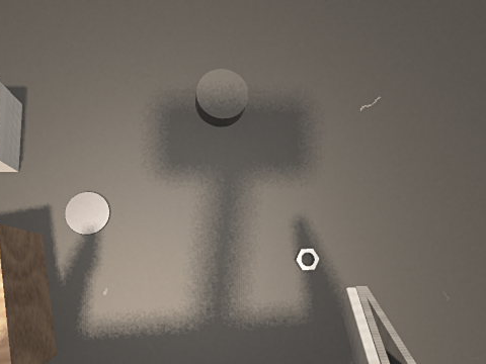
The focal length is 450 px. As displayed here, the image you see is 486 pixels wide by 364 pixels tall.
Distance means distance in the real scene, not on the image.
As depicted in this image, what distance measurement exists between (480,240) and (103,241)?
18.7 cm

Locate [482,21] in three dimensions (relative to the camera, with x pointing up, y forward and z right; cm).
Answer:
(9.1, 25.6, 13.6)

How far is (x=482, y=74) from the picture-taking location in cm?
24.9

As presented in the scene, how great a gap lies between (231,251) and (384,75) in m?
0.124

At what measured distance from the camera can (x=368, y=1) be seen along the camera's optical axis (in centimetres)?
24.7

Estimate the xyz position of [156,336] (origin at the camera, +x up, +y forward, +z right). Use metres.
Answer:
(-0.069, 0.200, -0.038)

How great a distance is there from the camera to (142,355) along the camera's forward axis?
0.650 feet

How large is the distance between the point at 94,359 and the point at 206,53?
15.3cm

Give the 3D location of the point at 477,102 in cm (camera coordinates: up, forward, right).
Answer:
(4.3, 24.5, 12.8)

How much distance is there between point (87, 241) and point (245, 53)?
121mm

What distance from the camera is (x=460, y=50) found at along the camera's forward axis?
25.0 centimetres

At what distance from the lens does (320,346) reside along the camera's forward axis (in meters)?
0.209

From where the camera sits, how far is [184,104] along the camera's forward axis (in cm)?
22.2

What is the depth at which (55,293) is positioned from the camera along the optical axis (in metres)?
0.198

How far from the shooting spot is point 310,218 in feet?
0.722

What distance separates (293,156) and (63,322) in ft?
0.429

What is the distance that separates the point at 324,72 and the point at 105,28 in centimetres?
11.3

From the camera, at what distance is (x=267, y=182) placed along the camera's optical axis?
220 mm
